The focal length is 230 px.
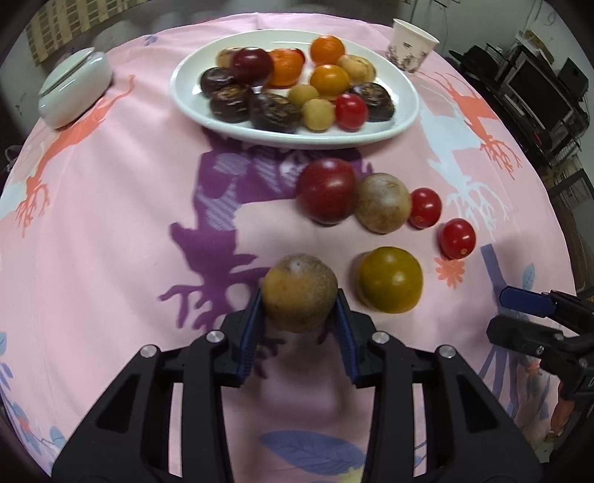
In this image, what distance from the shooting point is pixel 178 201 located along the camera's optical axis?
146 mm

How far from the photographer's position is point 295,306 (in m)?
0.103

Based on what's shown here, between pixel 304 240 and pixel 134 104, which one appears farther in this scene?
pixel 134 104

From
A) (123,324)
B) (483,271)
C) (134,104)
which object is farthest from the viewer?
(134,104)

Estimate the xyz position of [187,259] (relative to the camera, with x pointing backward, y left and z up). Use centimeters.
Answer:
(-13.3, 7.0, -1.4)

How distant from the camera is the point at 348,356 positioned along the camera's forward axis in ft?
0.253

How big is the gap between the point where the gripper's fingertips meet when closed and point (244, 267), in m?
0.036

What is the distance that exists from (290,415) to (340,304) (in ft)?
0.253

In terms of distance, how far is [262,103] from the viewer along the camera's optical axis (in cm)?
14.5

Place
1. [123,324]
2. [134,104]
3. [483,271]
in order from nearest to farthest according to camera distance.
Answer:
[123,324]
[483,271]
[134,104]

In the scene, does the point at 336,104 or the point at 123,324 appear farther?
the point at 336,104

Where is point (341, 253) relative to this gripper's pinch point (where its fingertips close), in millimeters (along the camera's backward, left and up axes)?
(-15, -29, 24)

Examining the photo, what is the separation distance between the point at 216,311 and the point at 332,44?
286mm

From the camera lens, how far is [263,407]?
0.346 ft

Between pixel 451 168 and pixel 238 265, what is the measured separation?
0.223m

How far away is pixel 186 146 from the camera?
16.3 cm

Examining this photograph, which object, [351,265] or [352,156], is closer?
[351,265]

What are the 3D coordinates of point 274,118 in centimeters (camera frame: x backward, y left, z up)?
(-14.5, 1.6, 8.3)

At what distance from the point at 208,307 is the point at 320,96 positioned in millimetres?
195

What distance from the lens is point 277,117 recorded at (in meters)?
0.146

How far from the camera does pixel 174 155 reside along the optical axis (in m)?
0.159

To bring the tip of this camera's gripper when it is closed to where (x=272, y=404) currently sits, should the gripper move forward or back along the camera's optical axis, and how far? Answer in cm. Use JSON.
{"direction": "back", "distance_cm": 2.4}

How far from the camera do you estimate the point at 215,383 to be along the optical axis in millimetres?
57

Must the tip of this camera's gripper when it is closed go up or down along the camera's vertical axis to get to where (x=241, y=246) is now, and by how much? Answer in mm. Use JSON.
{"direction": "up", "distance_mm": 29}

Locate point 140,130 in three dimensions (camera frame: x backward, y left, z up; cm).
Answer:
(-16.7, 15.3, 10.4)

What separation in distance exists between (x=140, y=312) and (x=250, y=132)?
13.6cm
